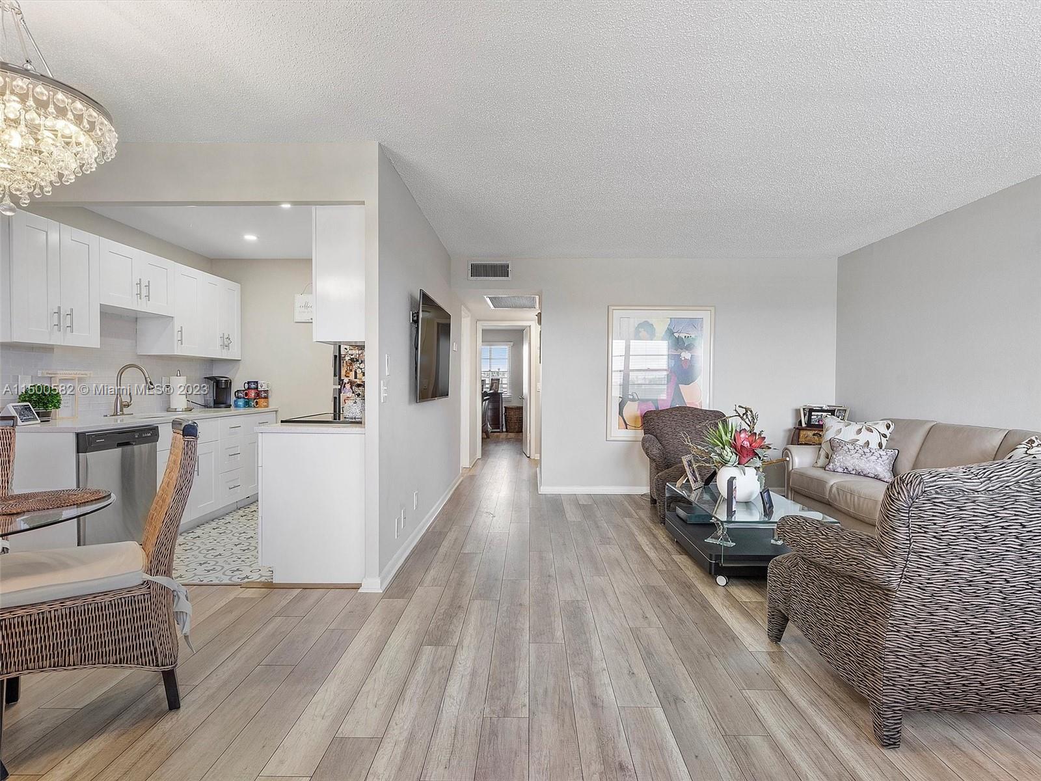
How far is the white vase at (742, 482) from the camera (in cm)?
339.1
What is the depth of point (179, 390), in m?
4.805
